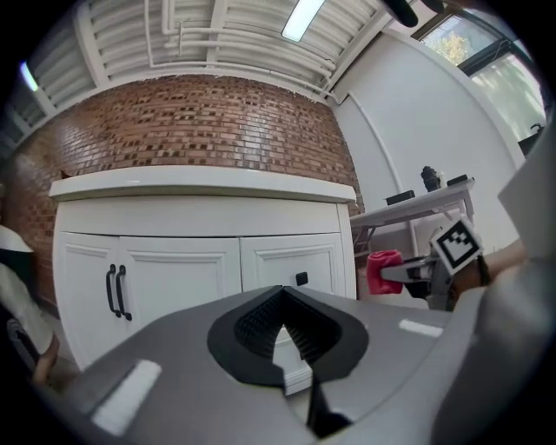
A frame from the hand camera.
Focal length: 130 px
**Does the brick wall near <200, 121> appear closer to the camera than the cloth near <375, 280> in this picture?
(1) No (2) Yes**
1

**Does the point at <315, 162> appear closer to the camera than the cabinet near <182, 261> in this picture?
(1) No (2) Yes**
1

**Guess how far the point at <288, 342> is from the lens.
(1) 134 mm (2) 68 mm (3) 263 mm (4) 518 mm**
3

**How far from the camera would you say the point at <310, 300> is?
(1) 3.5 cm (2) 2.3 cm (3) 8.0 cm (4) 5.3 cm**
3

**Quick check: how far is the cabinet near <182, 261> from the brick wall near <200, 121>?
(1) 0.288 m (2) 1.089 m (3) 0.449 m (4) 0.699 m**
2

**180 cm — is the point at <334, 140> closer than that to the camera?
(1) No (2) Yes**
2

